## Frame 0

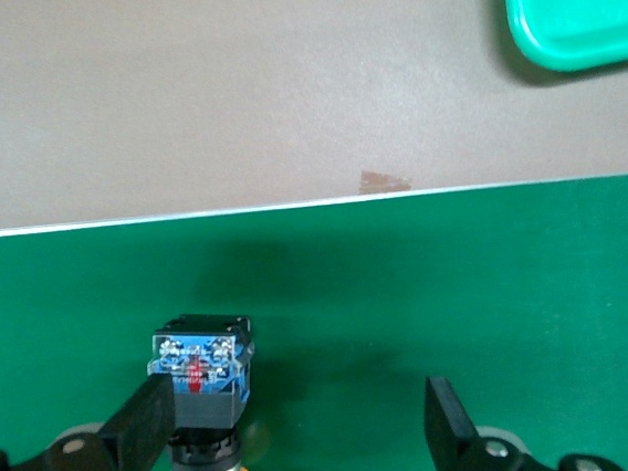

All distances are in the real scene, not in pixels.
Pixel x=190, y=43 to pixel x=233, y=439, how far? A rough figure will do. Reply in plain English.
A straight line from pixel x=190, y=43 to pixel x=233, y=439 would be 21 cm long.
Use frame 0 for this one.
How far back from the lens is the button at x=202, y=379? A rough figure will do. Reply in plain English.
The distance from the camera to the button at x=202, y=379 comes out to 16 cm.
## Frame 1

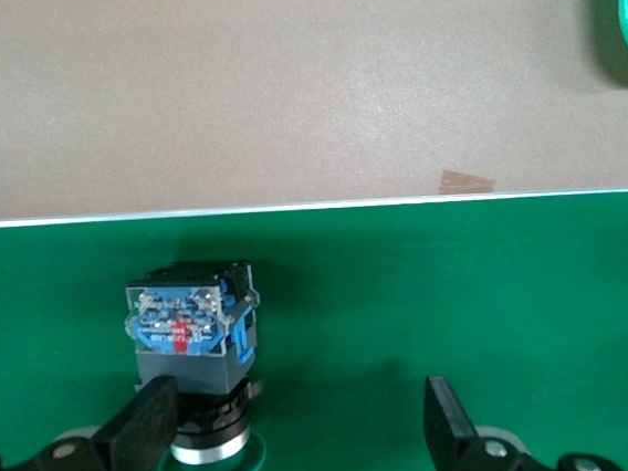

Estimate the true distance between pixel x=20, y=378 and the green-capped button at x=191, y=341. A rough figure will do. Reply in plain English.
The green-capped button at x=191, y=341 lies at a distance from pixel x=20, y=378 of about 9 cm.
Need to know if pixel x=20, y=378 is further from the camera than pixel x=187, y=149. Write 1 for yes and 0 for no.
0
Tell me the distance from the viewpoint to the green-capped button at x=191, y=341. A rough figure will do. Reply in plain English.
In this image, the depth of the green-capped button at x=191, y=341 is roughly 15 cm.
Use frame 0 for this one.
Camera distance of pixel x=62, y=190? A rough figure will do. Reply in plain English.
Pixel x=62, y=190 is at a depth of 27 cm.
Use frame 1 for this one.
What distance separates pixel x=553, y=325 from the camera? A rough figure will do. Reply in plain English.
The z-distance from the camera to pixel x=553, y=325 is 17 cm.
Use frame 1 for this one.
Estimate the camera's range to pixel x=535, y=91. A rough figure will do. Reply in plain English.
The depth at pixel x=535, y=91 is 22 cm.
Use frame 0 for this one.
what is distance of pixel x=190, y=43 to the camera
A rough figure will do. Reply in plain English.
Pixel x=190, y=43 appears at a camera distance of 25 cm.
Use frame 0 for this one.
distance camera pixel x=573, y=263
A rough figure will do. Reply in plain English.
Pixel x=573, y=263 is at a depth of 18 cm.
